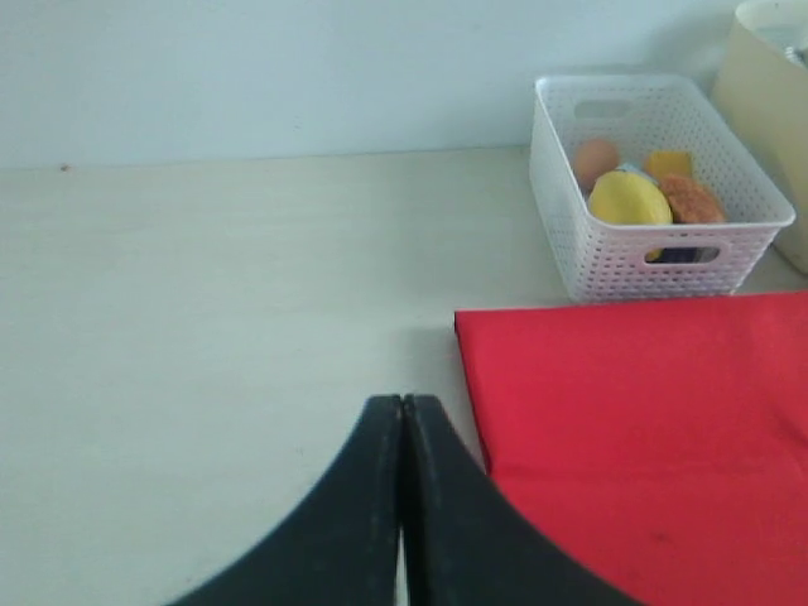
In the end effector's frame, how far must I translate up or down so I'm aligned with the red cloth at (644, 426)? 6.2 in down
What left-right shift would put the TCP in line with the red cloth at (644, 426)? 6.0 in right
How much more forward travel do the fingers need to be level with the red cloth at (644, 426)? around 9.3 in
